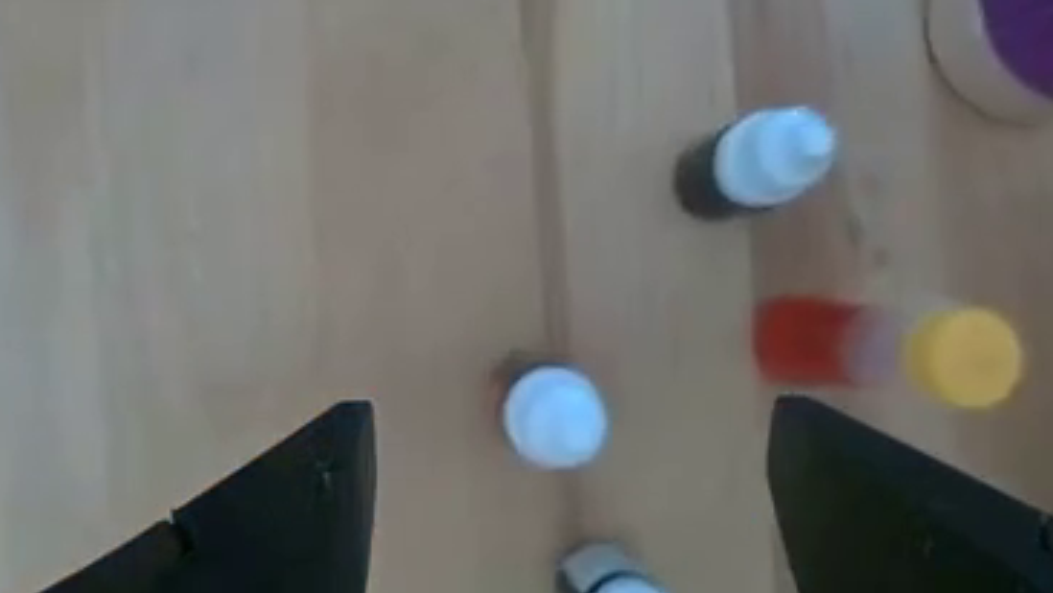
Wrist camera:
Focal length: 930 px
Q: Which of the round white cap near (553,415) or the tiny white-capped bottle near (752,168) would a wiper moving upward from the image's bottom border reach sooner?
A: the round white cap
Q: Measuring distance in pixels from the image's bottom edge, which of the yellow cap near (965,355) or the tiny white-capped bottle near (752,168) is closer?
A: the yellow cap
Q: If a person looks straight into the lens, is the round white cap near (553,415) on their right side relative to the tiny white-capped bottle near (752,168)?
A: yes
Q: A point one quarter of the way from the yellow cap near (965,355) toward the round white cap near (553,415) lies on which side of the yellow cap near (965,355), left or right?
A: left
